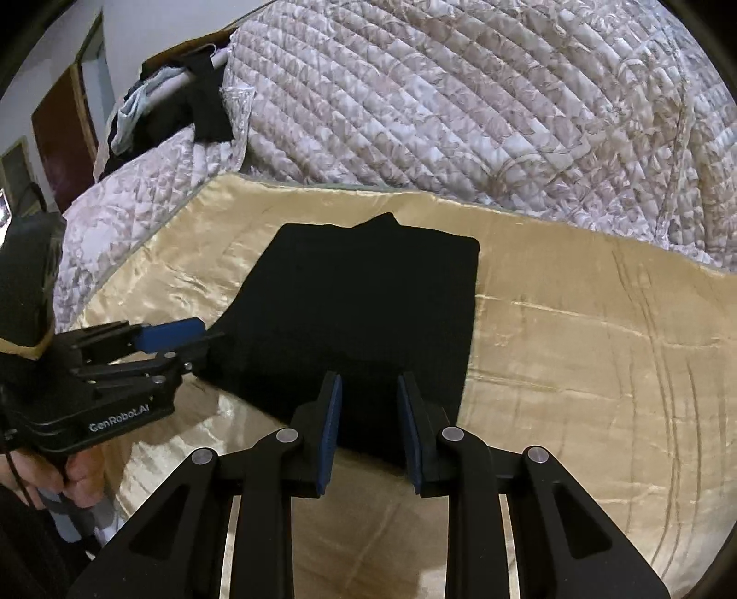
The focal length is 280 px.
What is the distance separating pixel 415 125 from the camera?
34.7 cm

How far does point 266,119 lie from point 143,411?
521 millimetres

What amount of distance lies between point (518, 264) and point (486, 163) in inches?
7.03

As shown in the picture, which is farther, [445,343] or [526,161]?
[526,161]

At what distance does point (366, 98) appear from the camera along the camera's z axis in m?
0.352

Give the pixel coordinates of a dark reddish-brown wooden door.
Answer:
[64, 138]

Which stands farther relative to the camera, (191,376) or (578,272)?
(578,272)

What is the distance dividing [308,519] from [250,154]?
579 mm

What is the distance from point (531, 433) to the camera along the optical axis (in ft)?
0.434

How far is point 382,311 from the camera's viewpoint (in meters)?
0.183

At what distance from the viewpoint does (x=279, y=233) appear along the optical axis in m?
0.275

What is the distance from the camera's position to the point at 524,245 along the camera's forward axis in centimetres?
26.4

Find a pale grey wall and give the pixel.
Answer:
(129, 36)

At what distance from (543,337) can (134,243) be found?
543 mm

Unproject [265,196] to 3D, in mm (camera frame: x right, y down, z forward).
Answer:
(-170, -190, 426)

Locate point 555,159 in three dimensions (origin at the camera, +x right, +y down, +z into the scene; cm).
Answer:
(24.8, -19.7, 27.2)

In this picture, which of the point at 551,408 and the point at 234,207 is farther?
the point at 234,207

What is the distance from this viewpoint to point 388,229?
0.270 meters

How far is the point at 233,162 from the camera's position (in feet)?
1.535
